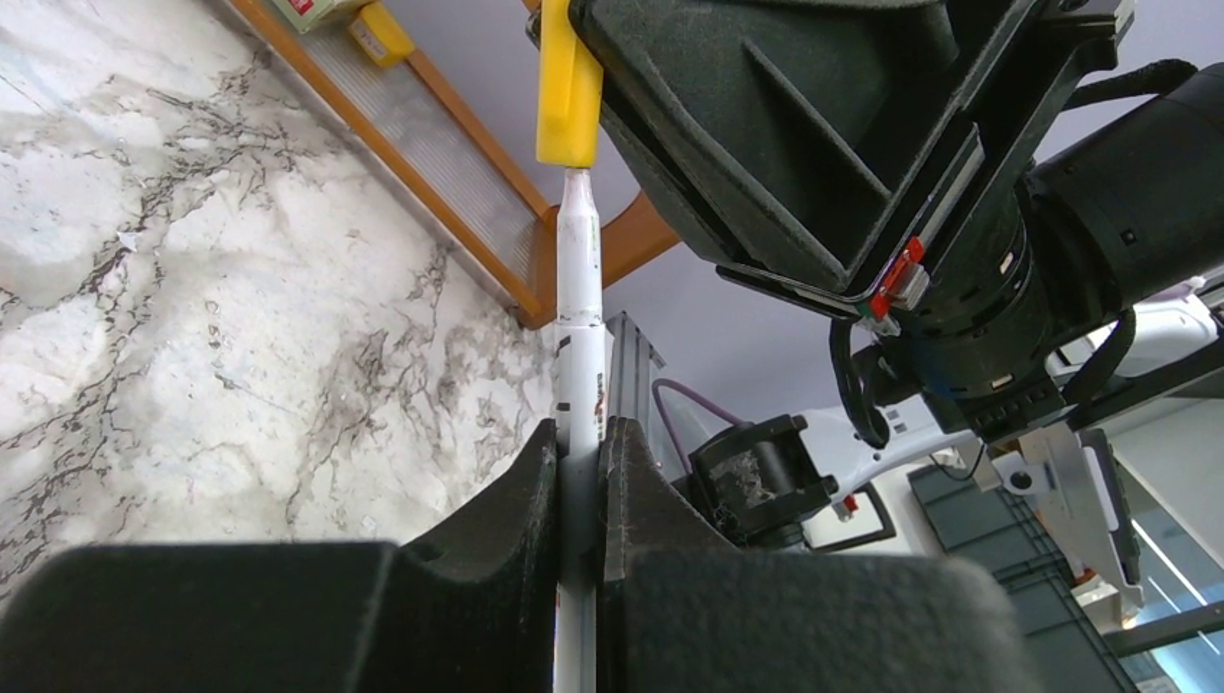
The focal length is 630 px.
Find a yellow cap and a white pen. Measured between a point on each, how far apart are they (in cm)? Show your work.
Yellow cap: at (569, 87), depth: about 10.7 cm
White pen: at (580, 289), depth: about 11.7 cm
Gap in the image plane: about 3.4 cm
Depth gap = 11.7 - 10.7 = 1.0 cm
Total distance = sqrt(gap in the image plane^2 + depth gap^2) = sqrt(3.4^2 + 1.0^2) = 3.5 cm
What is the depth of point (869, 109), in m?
0.143
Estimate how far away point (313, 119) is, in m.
0.395
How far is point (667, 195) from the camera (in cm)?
14.5
